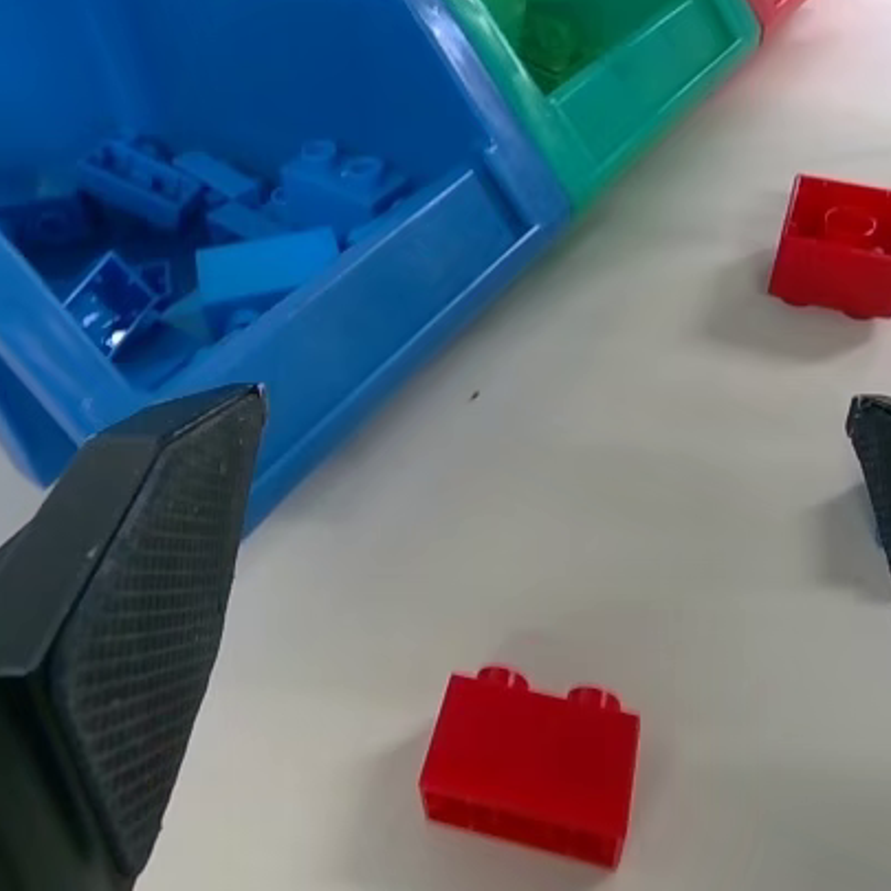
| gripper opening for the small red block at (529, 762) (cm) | 3.3 |
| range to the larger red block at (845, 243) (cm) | 22.6 |
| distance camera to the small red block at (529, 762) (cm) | 13.4 |
